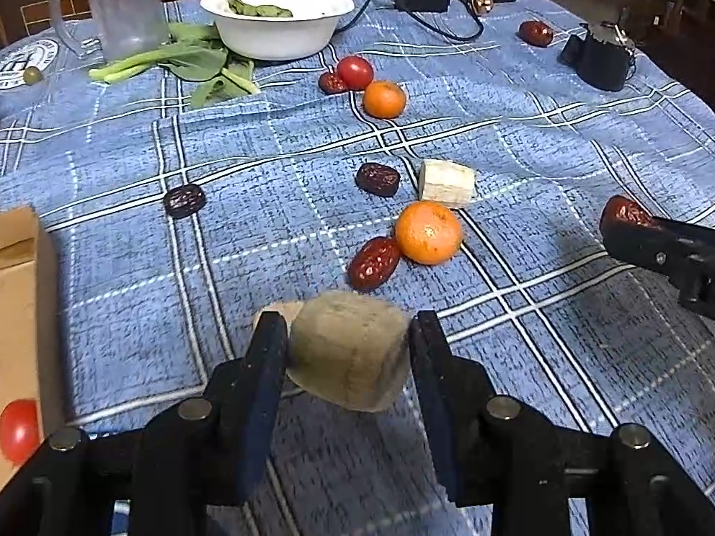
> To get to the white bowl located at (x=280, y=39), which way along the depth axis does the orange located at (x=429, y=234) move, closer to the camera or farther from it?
farther
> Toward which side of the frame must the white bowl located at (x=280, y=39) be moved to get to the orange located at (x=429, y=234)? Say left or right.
right
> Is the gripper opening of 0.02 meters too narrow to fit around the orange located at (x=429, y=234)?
yes
